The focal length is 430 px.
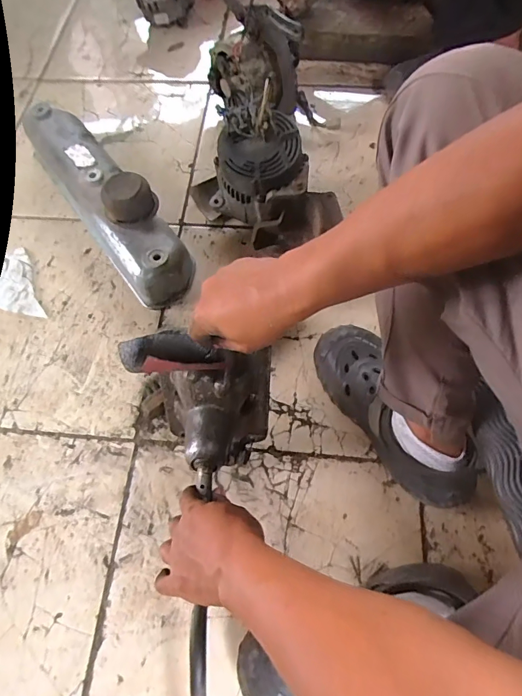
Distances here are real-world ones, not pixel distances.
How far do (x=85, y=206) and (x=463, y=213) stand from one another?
63.3 cm

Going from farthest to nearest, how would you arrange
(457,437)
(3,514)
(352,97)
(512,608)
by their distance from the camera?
1. (352,97)
2. (3,514)
3. (457,437)
4. (512,608)

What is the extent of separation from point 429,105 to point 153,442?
0.517 m

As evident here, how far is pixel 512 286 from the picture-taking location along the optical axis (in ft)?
0.994

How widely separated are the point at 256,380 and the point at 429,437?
21.3cm

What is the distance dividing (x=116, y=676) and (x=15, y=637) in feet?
0.442

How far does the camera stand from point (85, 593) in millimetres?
535

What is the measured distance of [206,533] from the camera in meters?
0.366

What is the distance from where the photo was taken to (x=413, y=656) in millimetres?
190

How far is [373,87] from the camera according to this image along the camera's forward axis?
0.926m

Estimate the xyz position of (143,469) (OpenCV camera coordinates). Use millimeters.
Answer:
(-166, 171, 600)

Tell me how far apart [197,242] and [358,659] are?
2.234ft

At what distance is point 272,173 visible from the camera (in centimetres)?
61.8

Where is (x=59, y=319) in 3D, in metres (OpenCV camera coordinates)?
(-0.333, -0.047, 0.702)

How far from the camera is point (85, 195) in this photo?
2.326 feet

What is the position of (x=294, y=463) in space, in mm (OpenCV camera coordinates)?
(47, 163, 599)

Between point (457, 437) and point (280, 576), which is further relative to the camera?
point (457, 437)

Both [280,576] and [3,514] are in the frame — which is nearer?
[280,576]

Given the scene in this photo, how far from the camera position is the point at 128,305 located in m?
0.707

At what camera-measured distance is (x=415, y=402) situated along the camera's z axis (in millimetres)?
479

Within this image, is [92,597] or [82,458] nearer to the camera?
[92,597]

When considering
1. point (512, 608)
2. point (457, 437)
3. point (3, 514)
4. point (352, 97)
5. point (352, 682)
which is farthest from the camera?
point (352, 97)

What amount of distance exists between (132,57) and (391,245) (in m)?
1.019
